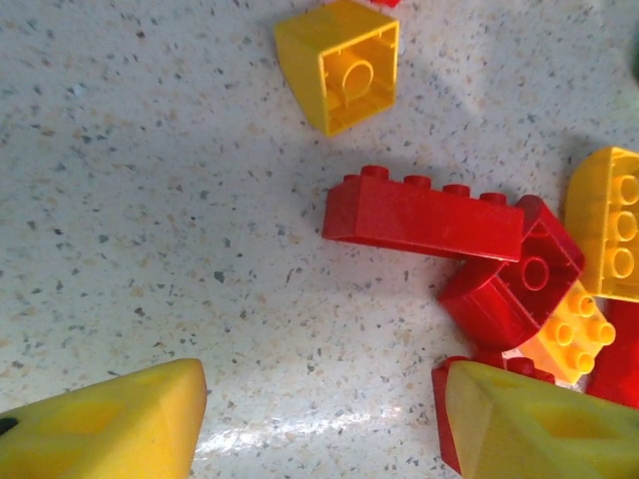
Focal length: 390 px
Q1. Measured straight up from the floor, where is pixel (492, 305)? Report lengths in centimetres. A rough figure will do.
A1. Its height is 2 centimeters.

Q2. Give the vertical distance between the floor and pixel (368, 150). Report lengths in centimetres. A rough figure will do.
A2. Its height is 0 centimeters.

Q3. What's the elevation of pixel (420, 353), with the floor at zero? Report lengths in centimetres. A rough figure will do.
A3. It's 0 centimeters up.

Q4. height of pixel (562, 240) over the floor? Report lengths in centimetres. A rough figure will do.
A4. It's 2 centimeters up.

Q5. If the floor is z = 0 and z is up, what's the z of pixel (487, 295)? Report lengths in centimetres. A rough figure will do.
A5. Its height is 2 centimeters.

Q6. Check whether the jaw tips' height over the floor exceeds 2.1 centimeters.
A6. yes

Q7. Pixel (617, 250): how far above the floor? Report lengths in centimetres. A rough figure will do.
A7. It's 2 centimeters up.

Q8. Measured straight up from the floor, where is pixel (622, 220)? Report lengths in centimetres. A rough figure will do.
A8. It's 2 centimeters up.

